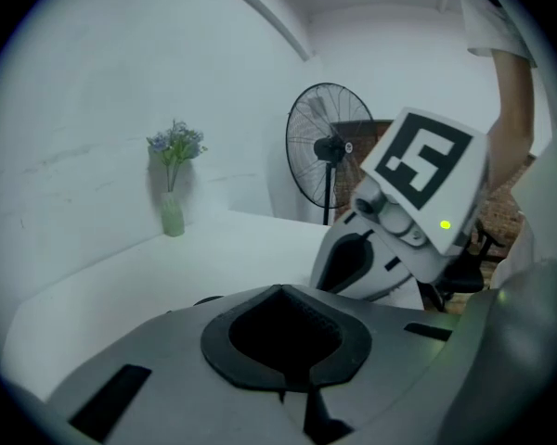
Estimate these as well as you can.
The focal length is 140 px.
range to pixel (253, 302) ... 8 cm
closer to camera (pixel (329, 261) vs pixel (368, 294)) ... pixel (368, 294)
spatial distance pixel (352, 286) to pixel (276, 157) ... 84 cm
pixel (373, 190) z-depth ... 9 cm
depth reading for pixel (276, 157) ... 81 cm
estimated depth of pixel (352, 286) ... 11 cm
